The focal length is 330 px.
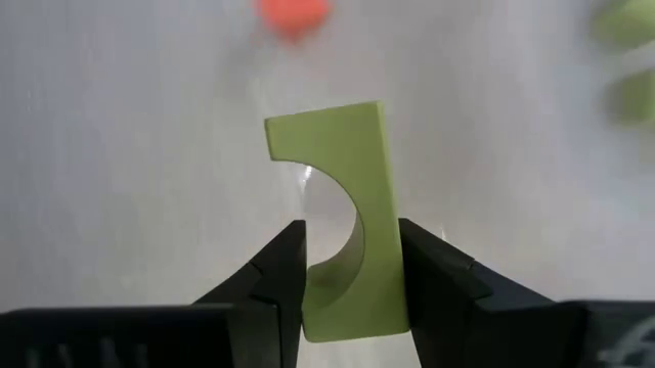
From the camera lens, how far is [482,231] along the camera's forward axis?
8.95 inches

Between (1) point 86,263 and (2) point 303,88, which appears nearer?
(2) point 303,88

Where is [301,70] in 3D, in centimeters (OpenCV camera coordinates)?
(-1.7, -8.0, 23.6)

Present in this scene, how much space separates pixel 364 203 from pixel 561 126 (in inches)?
8.01

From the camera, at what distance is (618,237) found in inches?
8.52

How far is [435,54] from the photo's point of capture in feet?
0.736

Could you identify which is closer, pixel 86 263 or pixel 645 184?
pixel 645 184

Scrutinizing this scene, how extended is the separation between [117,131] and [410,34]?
9.07 inches

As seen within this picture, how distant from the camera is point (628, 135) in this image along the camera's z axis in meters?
0.212

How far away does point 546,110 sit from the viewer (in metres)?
0.218

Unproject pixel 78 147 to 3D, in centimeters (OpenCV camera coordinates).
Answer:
(-19.6, -2.8, 26.3)

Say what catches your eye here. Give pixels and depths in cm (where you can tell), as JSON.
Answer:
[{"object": "yellow-green arch block", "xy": [354, 204]}, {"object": "leg", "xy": [313, 296], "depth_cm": 8.8}]

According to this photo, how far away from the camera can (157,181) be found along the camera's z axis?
10.06 inches

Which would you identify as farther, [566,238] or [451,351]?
[566,238]

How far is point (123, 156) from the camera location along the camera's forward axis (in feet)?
0.847

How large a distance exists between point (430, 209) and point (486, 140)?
0.059 m

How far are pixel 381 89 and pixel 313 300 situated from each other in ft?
0.580

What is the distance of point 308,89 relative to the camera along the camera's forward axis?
23.7 centimetres
